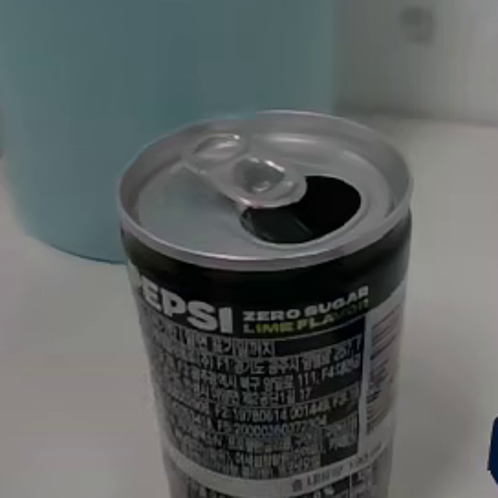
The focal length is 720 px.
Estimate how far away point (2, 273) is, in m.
0.283
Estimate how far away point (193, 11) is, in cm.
22.5
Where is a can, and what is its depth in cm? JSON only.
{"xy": [271, 292], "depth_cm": 11.1}
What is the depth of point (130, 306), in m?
0.259
